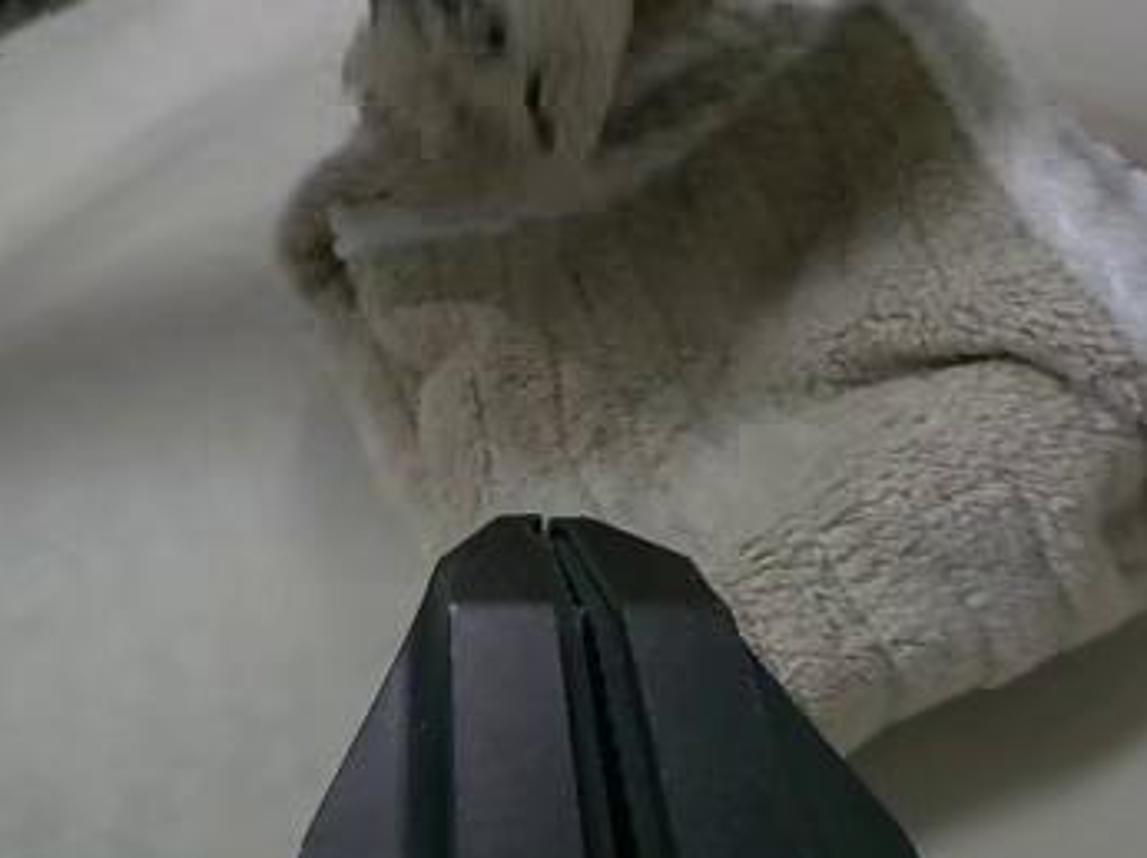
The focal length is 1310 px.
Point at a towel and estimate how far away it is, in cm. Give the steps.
Location: (764, 283)
Edges: (319, 322), (1005, 56)
Size in pixels = √((1005 − 319)² + (322 − 56)²) = 736 px
Real size ≈ 11.6 cm
Distance from the camera = focal length × real size ÷ size in pixels = 1310 × 11.6 ÷ 736 = 20.6 cm
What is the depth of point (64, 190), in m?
0.340
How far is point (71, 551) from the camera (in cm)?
24.4
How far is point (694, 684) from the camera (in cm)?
7.1
